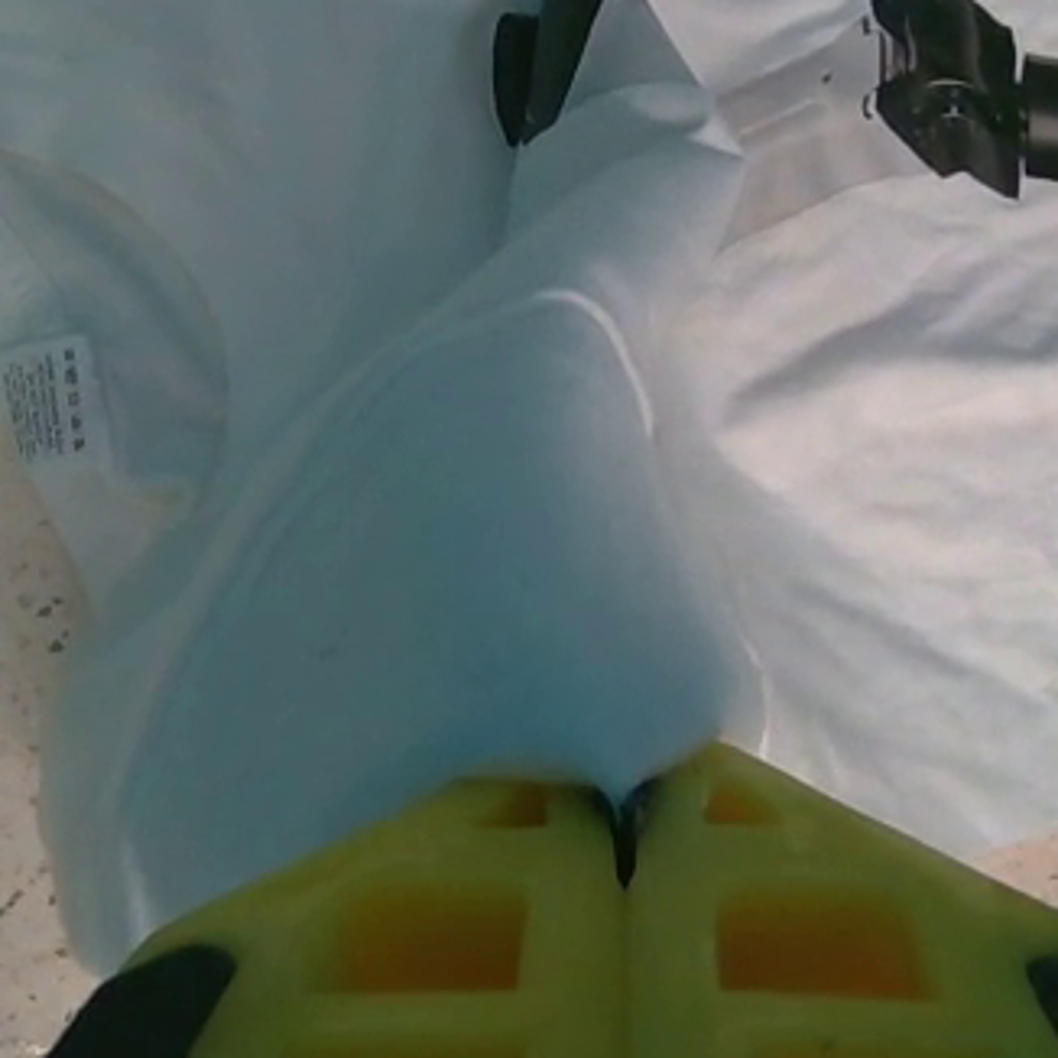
Question: In the robot's view, is the care label narrower than 9 mm? True or false?
Answer: false

Question: Should the care label go left or right if it is to be horizontally centred in this photo?
Answer: right

